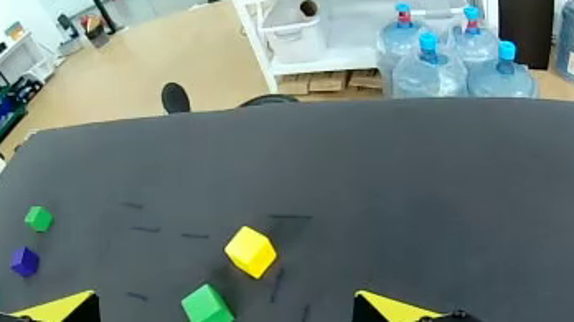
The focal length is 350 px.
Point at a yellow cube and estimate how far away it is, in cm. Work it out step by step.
Location: (251, 251)
Opposite edges: (233, 236), (269, 265)
Apparent size = sqrt((269 - 233)^2 + (265 - 236)^2) = 46 px
Real size: about 4.2 cm
Distance = focal length * real size / apparent size = 350 * 4.2 / 46 = 32.0 cm
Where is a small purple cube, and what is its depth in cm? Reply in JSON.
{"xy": [23, 260], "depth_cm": 42.2}
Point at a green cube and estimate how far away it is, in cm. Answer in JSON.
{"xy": [207, 311], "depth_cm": 27.4}
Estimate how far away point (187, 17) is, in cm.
336.9
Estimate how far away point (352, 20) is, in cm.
163.4
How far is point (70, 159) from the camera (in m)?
0.614
